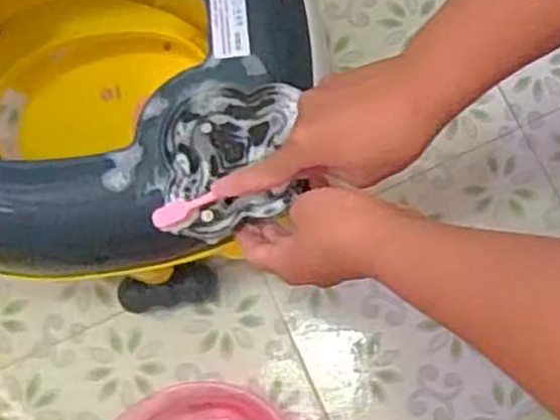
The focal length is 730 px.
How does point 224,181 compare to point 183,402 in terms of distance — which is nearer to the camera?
point 224,181

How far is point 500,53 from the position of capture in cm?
34.5

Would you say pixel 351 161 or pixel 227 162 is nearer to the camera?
pixel 351 161

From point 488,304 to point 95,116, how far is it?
538 millimetres

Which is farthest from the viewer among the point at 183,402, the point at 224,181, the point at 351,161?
the point at 183,402

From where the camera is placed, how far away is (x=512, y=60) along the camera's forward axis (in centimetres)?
34.9

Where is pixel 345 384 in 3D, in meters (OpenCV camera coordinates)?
(0.064, 0.166, 0.690)

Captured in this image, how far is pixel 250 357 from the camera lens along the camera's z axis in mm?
709

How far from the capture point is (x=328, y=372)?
0.70m

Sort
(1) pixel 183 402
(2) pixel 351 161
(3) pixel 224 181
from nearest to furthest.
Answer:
(2) pixel 351 161, (3) pixel 224 181, (1) pixel 183 402

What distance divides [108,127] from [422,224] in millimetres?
440

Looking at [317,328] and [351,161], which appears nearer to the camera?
[351,161]

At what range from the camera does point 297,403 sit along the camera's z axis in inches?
27.27

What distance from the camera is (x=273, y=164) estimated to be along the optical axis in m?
0.44

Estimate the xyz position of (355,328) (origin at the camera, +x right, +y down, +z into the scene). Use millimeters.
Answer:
(74, 115, 702)

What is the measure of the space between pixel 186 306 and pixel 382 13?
36.7cm

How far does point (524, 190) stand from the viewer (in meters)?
0.71

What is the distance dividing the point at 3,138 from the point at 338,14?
1.208 feet

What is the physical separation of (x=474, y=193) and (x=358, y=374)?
21.3 cm

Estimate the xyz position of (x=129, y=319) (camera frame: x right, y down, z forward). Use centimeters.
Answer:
(-14.1, 10.6, 72.9)

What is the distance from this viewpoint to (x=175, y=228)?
19.68 inches

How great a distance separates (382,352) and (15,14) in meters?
0.47

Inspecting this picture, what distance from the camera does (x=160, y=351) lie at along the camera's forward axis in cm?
72.0
